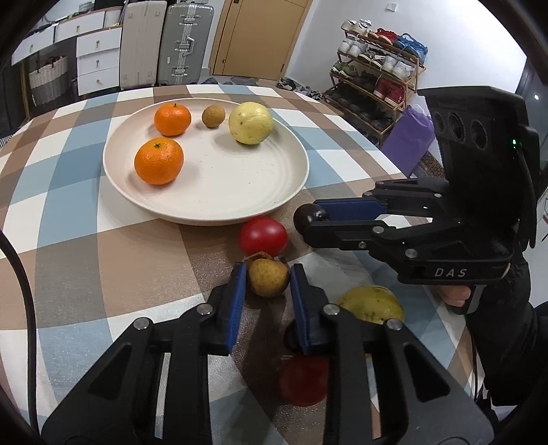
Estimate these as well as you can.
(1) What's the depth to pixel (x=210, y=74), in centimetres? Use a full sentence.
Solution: In camera coordinates, pixel (x=210, y=74) has a depth of 212.0 centimetres.
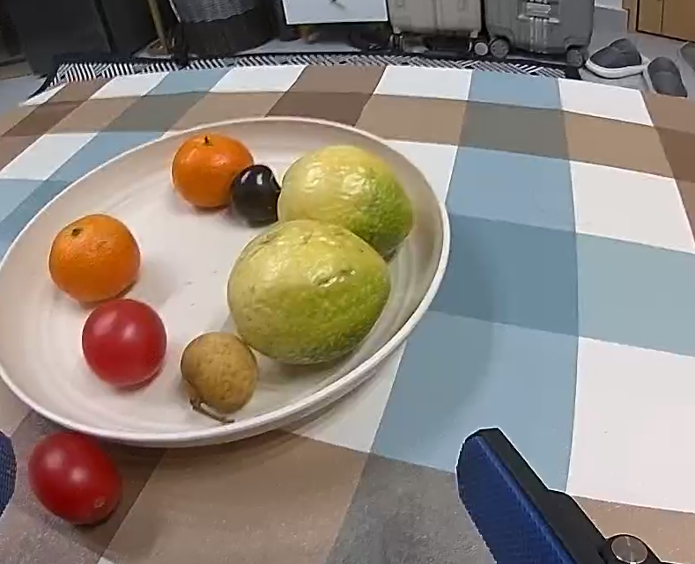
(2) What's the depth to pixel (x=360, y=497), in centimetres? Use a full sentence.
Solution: In camera coordinates, pixel (x=360, y=497) has a depth of 17.3 centimetres.
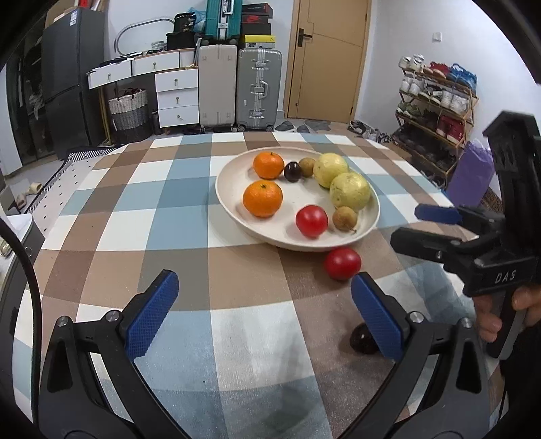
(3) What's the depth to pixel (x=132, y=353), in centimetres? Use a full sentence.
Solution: In camera coordinates, pixel (x=132, y=353) has a depth of 5.5 centimetres.
